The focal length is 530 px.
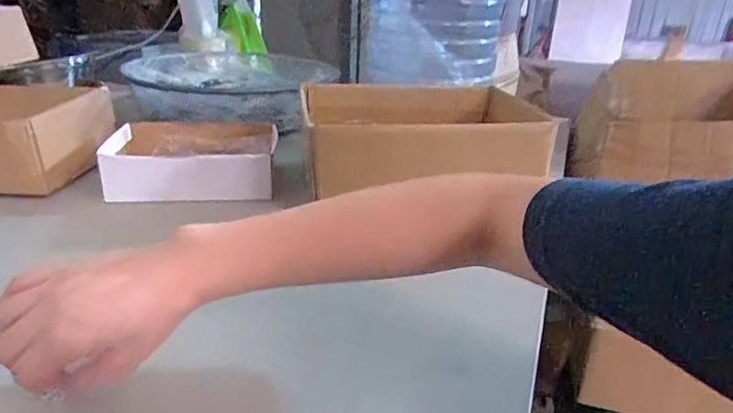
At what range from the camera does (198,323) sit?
1.335 ft

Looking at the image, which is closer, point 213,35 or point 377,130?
point 377,130

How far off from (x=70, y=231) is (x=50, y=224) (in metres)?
0.031

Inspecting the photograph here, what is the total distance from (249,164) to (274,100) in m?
0.295

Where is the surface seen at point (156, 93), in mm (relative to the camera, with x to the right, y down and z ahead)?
(-361, -194, 913)

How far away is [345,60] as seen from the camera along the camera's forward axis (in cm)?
228.8

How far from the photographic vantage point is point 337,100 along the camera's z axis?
0.833 m

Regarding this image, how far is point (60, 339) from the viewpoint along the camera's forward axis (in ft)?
1.127

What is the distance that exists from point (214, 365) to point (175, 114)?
2.165 feet

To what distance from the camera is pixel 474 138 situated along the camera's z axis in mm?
675

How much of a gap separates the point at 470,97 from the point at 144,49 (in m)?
0.970

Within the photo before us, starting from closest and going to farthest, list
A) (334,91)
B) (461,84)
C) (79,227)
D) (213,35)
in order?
(79,227) → (334,91) → (461,84) → (213,35)

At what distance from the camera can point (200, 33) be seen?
1268 mm

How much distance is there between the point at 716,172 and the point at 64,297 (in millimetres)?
929

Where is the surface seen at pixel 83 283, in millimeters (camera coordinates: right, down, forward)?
(-187, 51, 351)

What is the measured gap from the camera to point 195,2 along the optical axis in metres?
1.241

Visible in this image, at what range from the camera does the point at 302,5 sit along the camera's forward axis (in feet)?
6.973

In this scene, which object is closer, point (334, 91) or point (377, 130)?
point (377, 130)

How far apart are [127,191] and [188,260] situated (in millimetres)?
377

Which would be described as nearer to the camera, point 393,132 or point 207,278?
point 207,278

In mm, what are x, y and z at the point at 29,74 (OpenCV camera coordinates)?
(-580, -227, 915)

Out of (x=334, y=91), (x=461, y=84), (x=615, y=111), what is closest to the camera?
(x=334, y=91)

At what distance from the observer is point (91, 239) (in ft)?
2.028
